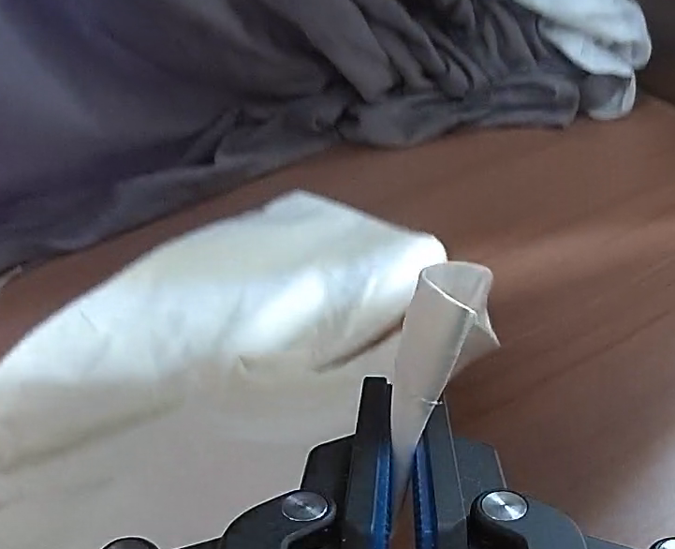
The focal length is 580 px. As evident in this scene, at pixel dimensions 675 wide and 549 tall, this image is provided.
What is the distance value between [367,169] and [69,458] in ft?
1.204

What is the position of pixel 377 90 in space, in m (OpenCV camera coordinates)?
(0.037, -0.179, 0.547)

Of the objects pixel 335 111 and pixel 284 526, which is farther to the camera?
pixel 335 111

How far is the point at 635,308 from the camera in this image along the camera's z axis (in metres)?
0.329

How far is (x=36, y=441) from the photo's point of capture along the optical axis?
347mm

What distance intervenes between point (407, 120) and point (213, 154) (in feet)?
0.684

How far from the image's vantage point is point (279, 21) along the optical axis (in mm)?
499

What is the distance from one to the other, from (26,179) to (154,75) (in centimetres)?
16.9

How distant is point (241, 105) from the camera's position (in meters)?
0.600

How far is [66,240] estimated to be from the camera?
580 mm

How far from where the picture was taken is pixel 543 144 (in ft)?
1.642

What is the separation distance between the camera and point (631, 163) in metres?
0.443

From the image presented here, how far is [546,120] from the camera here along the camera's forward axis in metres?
0.517

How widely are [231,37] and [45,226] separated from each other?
29.1 cm

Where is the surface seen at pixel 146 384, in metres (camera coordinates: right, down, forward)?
(-0.124, 0.072, 0.358)

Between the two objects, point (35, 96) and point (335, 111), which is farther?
point (335, 111)

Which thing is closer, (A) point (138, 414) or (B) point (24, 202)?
(A) point (138, 414)

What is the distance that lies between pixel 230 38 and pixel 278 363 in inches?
12.11

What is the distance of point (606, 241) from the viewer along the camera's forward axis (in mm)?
382

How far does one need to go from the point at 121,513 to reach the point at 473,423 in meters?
0.208

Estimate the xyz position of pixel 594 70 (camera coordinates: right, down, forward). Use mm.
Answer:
(235, -186, 474)

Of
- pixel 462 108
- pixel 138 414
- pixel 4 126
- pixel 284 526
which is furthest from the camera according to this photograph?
pixel 462 108

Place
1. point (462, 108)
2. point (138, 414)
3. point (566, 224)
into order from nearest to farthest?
point (138, 414), point (566, 224), point (462, 108)
